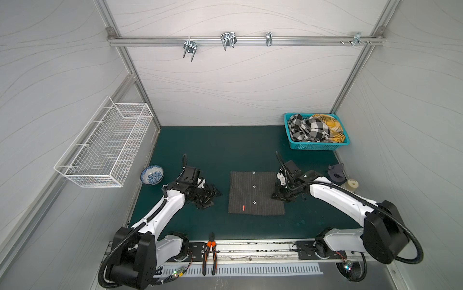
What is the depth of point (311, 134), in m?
1.036
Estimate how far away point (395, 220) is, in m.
0.409
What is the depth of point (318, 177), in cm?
60.4
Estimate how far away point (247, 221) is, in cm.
83.8
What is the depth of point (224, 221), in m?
0.822
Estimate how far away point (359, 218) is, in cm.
46.6
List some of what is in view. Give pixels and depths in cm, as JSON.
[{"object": "grey pinstriped long sleeve shirt", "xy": [247, 196], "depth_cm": 88.1}, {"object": "teal plastic basket", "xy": [294, 145], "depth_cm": 107.2}, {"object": "yellow patterned shirt", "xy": [335, 129], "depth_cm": 108.3}, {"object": "orange black pliers", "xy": [211, 242], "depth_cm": 76.6}, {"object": "black white checked shirt", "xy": [311, 129], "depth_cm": 105.1}]
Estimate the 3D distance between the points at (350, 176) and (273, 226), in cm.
58.0
